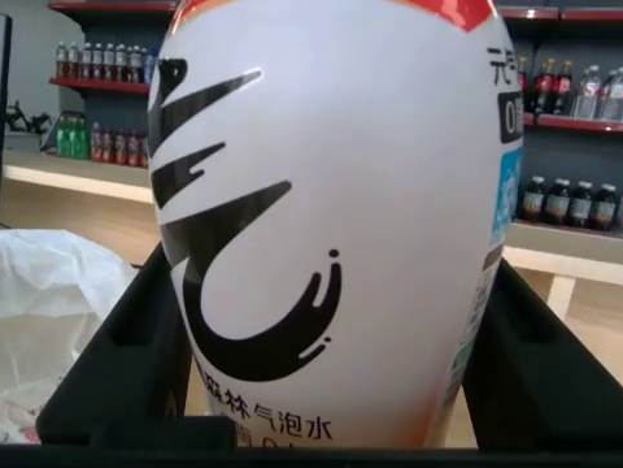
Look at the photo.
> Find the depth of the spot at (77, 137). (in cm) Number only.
194
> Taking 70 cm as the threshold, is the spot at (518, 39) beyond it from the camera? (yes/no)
yes
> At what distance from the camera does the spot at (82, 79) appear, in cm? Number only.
186
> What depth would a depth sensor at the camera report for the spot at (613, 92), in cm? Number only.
151
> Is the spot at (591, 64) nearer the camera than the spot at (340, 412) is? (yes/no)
no
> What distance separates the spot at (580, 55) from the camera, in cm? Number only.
161
